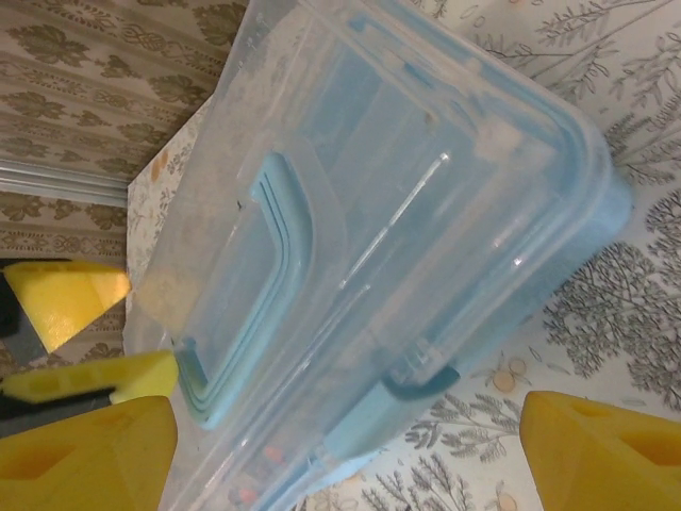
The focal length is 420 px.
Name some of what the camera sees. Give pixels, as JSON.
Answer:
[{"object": "blue clip", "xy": [367, 417]}, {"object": "lid handle", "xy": [279, 279]}]

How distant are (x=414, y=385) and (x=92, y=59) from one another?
0.519 meters

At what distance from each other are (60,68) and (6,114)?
153mm

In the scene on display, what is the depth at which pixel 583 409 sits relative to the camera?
8.0 cm

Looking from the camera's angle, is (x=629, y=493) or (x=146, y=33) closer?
(x=629, y=493)

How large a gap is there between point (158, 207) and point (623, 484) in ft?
2.156

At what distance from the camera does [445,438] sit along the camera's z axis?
0.767ft

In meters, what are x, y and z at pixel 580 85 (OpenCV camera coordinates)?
(0.111, -0.080, 0.193)

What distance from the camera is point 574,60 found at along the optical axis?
196mm

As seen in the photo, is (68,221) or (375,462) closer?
(375,462)

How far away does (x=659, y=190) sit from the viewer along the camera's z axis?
168 millimetres

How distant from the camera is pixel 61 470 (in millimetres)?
62

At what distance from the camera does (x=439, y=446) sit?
23.6 cm

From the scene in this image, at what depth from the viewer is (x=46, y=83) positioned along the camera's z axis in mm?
503

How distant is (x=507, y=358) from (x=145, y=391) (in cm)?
17.0

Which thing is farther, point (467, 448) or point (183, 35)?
point (183, 35)

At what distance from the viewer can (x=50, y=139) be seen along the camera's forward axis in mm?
632

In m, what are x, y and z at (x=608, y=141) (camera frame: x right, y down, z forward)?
(0.118, -0.051, 0.183)
